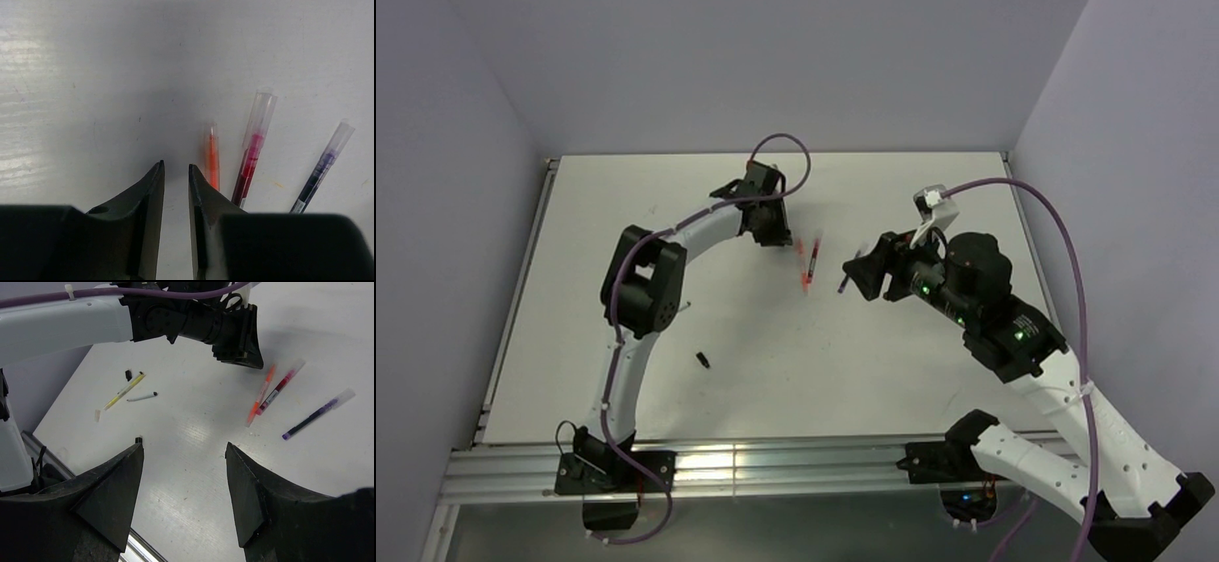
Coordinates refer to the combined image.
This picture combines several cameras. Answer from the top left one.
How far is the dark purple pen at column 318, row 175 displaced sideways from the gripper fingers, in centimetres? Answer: right 13.3 cm
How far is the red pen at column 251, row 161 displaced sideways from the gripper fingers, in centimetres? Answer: right 5.6 cm
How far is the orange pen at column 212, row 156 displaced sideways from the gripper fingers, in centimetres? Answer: right 2.5 cm
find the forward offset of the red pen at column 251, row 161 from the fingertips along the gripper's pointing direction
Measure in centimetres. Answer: about 2.0 cm
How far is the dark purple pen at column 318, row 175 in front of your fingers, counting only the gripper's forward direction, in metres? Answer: about 0.034 m
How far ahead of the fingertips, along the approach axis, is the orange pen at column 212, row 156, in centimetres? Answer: about 1.5 cm
